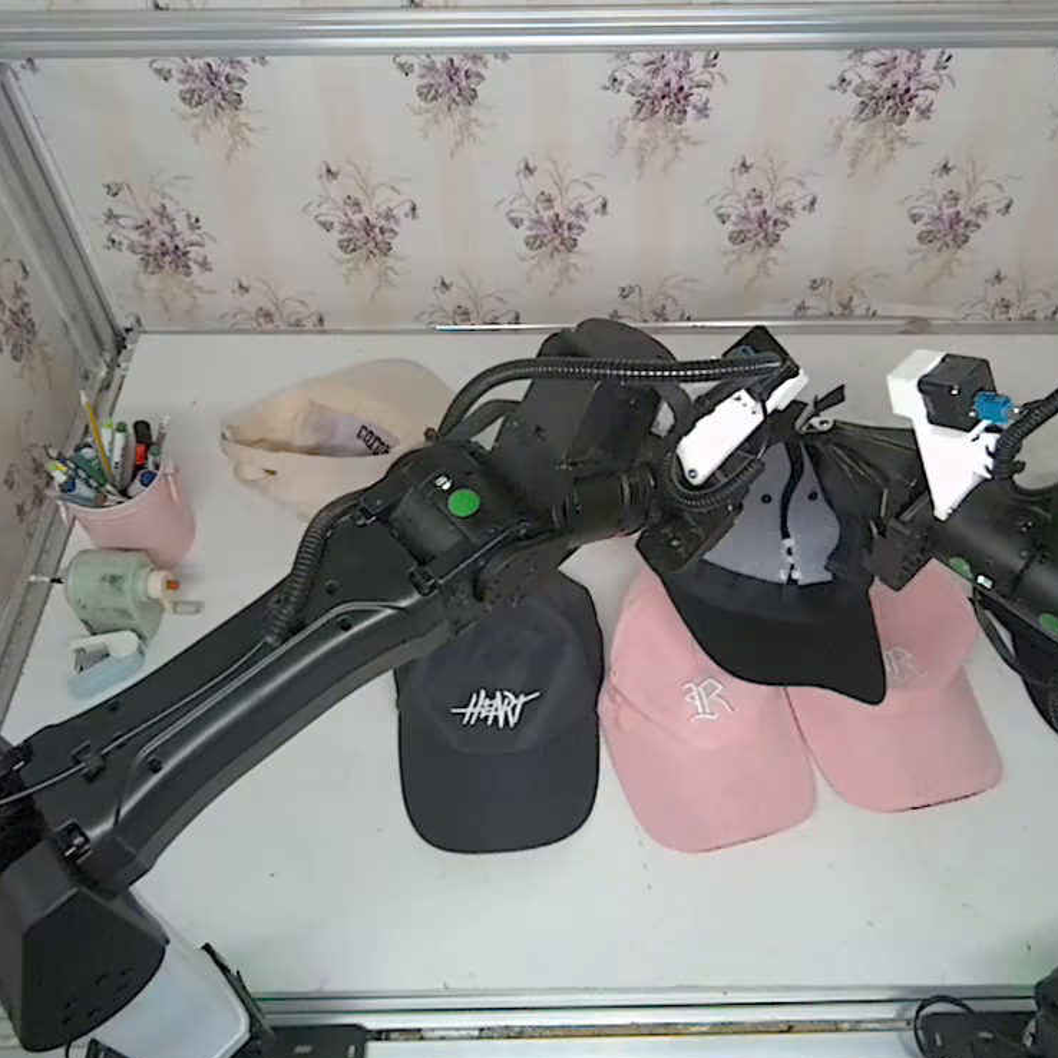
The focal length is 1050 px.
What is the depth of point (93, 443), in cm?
97.8
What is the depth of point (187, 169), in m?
1.12
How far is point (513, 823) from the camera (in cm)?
87.7
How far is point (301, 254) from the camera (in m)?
1.19
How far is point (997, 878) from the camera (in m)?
0.85
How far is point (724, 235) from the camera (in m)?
1.20
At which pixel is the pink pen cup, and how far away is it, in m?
(115, 482), 0.991 m
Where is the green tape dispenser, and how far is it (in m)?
(112, 591), 0.925 m
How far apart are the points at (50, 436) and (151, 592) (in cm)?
30.3
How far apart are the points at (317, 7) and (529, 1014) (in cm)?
88.2
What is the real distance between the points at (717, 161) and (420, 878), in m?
0.76
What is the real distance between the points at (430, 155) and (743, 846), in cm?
74.5
